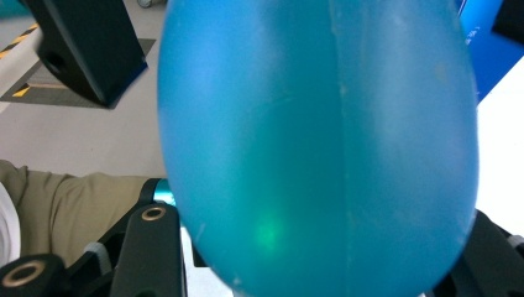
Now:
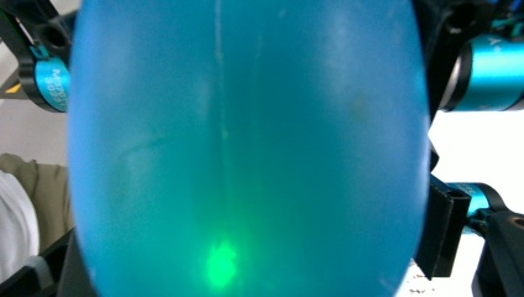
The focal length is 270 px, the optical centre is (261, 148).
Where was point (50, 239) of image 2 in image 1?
[33, 251]
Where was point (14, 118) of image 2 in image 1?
[17, 121]
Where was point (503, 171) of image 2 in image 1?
[513, 201]
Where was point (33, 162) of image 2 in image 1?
[25, 169]
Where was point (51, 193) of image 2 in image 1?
[38, 202]
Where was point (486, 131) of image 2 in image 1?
[493, 158]
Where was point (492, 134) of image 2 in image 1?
[500, 161]
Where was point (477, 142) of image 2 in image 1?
[484, 169]
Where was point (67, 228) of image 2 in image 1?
[52, 240]
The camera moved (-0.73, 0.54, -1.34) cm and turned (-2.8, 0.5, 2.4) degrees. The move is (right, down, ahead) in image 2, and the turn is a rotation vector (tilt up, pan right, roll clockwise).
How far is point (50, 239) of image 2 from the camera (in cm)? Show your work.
Same point in image 1: (33, 251)
Lens distortion: small
Corrected for the turn = (33, 251) rotated by (2.8, -0.5, -2.4) degrees = (37, 246)
Parallax in x = 37 - 50 = -13 px
Pixels from centre = 37 - 261 = -224 px
Depth = (focal length * move right - pixels from centre * move ahead) / parallax = (270 * (-0.73) - (-224) * (-1.34)) / (-13) = (-197.1 - 300.16) / (-13) = -497.26 / (-13) = 38.3 cm
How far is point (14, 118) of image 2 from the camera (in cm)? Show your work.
Same point in image 1: (17, 121)
Lens distortion: small
Corrected for the turn = (17, 121) rotated by (2.8, -0.5, -2.4) degrees = (10, 118)
Parallax in x = 10 - 14 = -4 px, too small to triangulate
Estimated depth ~ 142.2 cm
